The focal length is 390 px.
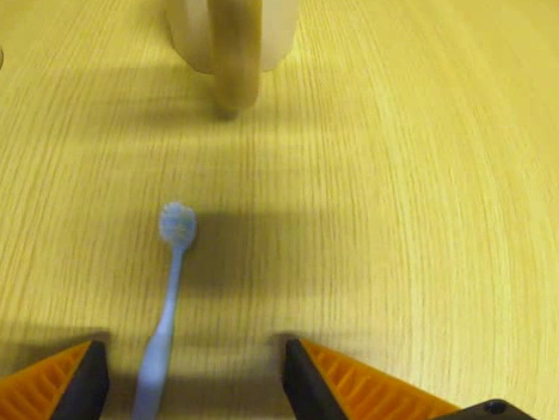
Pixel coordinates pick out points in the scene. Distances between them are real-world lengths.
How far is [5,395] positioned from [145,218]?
11.1 centimetres

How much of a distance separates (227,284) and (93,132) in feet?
0.392

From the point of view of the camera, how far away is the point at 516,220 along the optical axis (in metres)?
0.195

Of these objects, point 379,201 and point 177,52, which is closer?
point 379,201

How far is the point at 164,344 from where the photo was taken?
14.9 cm

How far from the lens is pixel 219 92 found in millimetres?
179

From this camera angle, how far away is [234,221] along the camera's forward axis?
0.583 ft

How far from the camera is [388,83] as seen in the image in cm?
22.4

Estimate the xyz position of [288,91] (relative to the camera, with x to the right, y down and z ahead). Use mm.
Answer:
(7, -77, 213)

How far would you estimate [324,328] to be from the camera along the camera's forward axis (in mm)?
162

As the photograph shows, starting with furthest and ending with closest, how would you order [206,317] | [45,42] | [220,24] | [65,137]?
[45,42] > [65,137] > [206,317] > [220,24]

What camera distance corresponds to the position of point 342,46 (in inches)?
9.26

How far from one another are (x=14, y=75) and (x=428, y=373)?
1.050 feet

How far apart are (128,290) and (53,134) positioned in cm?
11.3

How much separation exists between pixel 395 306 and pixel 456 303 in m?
0.035

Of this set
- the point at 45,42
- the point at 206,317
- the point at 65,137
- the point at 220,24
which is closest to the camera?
the point at 220,24

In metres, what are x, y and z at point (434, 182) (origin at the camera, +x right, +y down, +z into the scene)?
(0.085, -0.015, 0.198)

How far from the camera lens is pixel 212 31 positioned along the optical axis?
0.140 m

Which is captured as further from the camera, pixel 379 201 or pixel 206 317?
pixel 379 201

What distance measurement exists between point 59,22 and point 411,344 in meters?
0.336

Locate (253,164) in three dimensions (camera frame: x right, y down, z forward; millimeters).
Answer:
(-12, -26, 191)

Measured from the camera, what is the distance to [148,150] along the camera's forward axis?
18.9cm

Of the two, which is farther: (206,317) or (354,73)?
(354,73)
